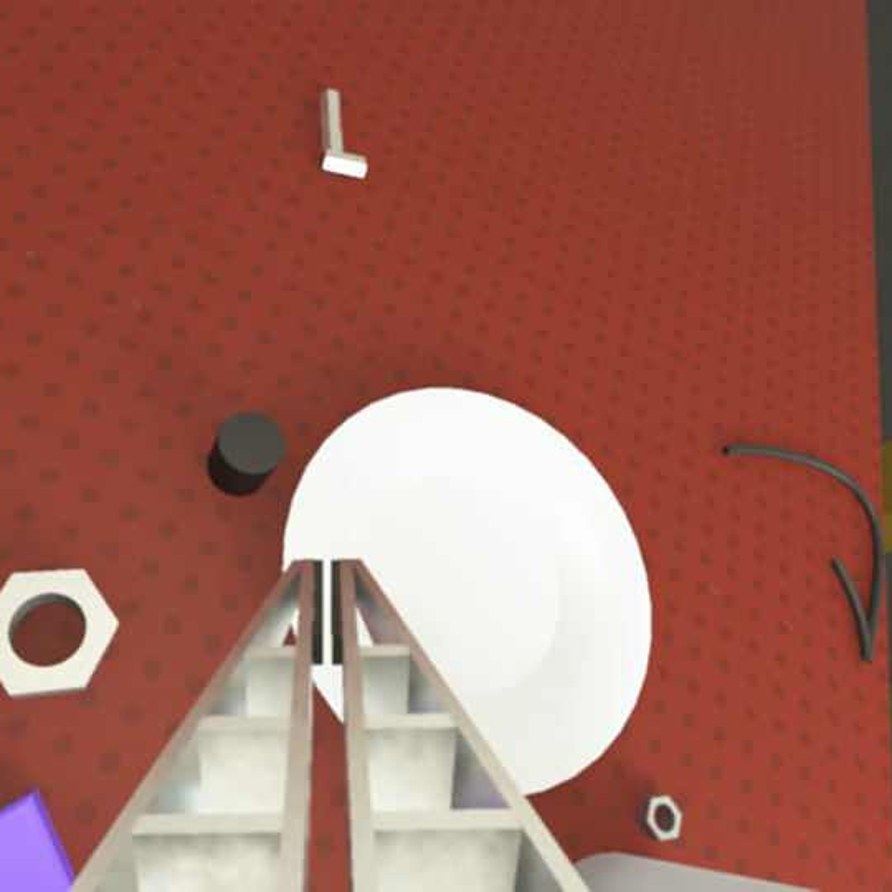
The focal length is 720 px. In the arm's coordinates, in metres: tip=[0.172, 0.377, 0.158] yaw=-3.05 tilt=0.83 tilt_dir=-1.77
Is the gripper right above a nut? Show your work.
Nut: pixel (28, 598)
Spot straight below the gripper: (196, 664)
Offset right in the picture ≈ -0.050 m
Offset up in the picture ≈ 0.015 m
Picture right, in the arm's axes = (cos(yaw), sin(yaw)) = (cos(-3.05), sin(-3.05)) = (-0.996, -0.091)
Picture up, in the arm's axes = (-sin(yaw), cos(yaw)) = (0.091, -0.996)
Move = offset right × picture right + offset up × picture up = -0.050 × (-0.996, -0.091) + 0.015 × (0.091, -0.996) = (0.051, -0.010) m
Goal = tip + move = (0.172, 0.377) + (0.051, -0.010) = (0.223, 0.367) m
Distance to move = √(0.051² + (-0.010)²) = 0.052 m
Lined up (within 0.02 m)? 0.052 ≥ 0.02, so no
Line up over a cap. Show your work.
Cap: pixel (245, 453)
Spot straight below the gripper: (196, 664)
Offset right in the picture ≈ 0.008 m
Offset up in the picture ≈ 0.063 m
Picture right, in the arm's axes = (cos(yaw), sin(yaw)) = (cos(-3.05), sin(-3.05)) = (-0.996, -0.091)
Picture up, in the arm's axes = (-sin(yaw), cos(yaw)) = (0.091, -0.996)
Move = offset right × picture right + offset up × picture up = 0.008 × (-0.996, -0.091) + 0.063 × (0.091, -0.996) = (-0.002, -0.063) m
Goal = tip + move = (0.172, 0.377) + (-0.002, -0.063) = (0.170, 0.314) m
Distance to move = √((-0.002)² + (-0.063)²) = 0.063 m
Lined up to begin with (within 0.02 m)? 0.063 ≥ 0.02, so no
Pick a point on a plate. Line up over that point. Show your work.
Plate: pixel (488, 569)
Spot straight below the gripper: (196, 664)
Offset right in the picture ≈ 0.104 m
Offset up in the picture ≈ 0.037 m
Picture right, in the arm's axes = (cos(yaw), sin(yaw)) = (cos(-3.05), sin(-3.05)) = (-0.996, -0.091)
Picture up, in the arm's axes = (-sin(yaw), cos(yaw)) = (0.091, -0.996)
Move = offset right × picture right + offset up × picture up = 0.104 × (-0.996, -0.091) + 0.037 × (0.091, -0.996) = (-0.100, -0.046) m
Goal = tip + move = (0.172, 0.377) + (-0.100, -0.046) = (0.072, 0.331) m
Distance to move = √((-0.100)² + (-0.046)²) = 0.110 m
Lined up to begin with (within 0.02 m)? 0.110 ≥ 0.02, so no
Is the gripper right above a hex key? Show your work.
Hex key: pixel (334, 141)
Spot straight below the gripper: (196, 664)
Offset right in the picture ≈ 0.043 m
Offset up in the picture ≈ 0.220 m
Picture right, in the arm's axes = (cos(yaw), sin(yaw)) = (cos(-3.05), sin(-3.05)) = (-0.996, -0.091)
Picture up, in the arm's axes = (-sin(yaw), cos(yaw)) = (0.091, -0.996)
Move = offset right × picture right + offset up × picture up = 0.043 × (-0.996, -0.091) + 0.220 × (0.091, -0.996) = (-0.023, -0.223) m
Goal = tip + move = (0.172, 0.377) + (-0.023, -0.223) = (0.149, 0.154) m
Distance to move = √((-0.023)² + (-0.223)²) = 0.224 m
Lined up (within 0.02 m)? 0.224 ≥ 0.02, so no
